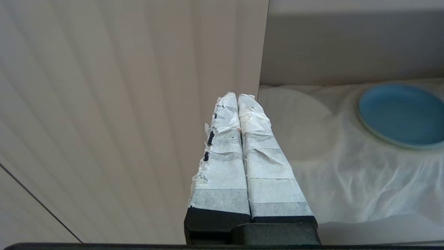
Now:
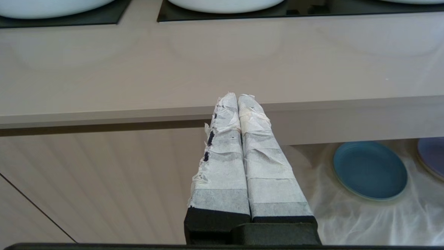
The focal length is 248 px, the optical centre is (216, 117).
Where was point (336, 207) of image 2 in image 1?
[366, 158]
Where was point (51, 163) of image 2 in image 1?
out of view
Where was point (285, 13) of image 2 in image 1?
out of view
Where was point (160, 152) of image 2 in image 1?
[127, 2]
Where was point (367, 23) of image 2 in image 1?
out of view
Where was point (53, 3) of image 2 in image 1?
out of view
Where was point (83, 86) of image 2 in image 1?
out of view
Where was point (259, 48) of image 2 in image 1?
out of view
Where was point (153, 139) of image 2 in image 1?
out of view
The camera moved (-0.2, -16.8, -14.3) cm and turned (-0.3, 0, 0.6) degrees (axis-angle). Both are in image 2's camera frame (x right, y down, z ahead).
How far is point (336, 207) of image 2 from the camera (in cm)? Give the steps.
In image 1: (366, 158)
Lens distortion: small
With the camera's turn undone = (366, 158) rotated by (0.3, 0, -0.6) degrees = (366, 155)
Shift in y = 155 - 207 = -52 px
Pixels from centre = 155 - 117 = 38 px
Depth = (focal length · move down - pixels from centre · move ahead) / shift = (248 · (-16.8) - 38 · (-14.3)) / (-52) = (-4166.4 - (-543.4)) / (-52) = -3623 / (-52) = 69.7 cm
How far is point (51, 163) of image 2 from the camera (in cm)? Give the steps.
In image 1: out of view, so can't triangulate
Estimated depth ≈ 39.7 cm
